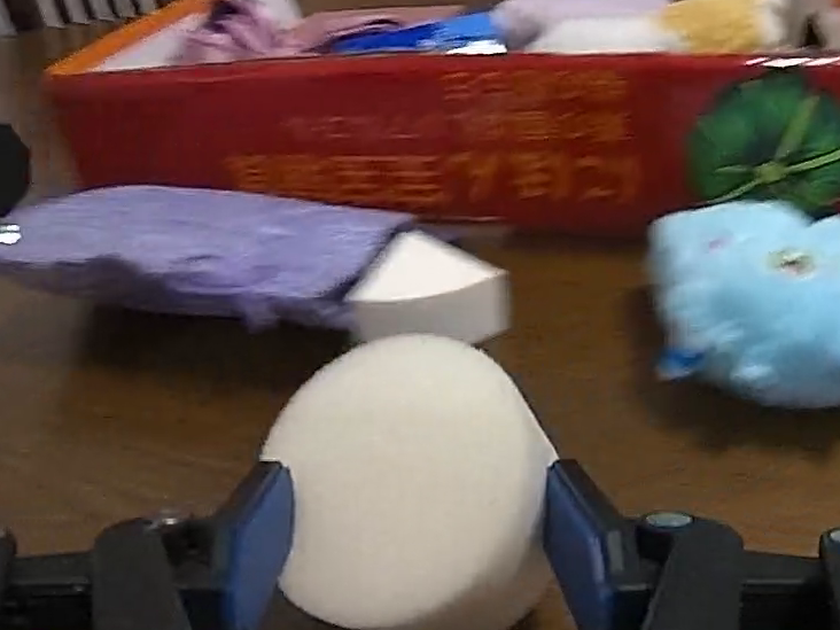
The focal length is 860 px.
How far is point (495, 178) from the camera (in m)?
0.29
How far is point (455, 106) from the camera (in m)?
0.28
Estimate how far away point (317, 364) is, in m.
0.26
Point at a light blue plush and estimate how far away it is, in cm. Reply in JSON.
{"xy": [805, 303], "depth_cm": 19.4}
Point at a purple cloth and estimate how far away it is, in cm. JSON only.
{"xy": [187, 246], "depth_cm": 24.9}
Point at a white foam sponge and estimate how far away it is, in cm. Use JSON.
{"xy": [411, 487], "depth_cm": 13.0}
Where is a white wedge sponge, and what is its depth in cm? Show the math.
Position in the image: (432, 292)
Opposite edges: (355, 285), (510, 289)
Apparent size = sqrt((510 - 355)**2 + (289 - 285)**2) = 155 px
True size ~ 4.7 cm
Depth = focal length * true size / apparent size = 860 * 4.7 / 155 = 26.1 cm
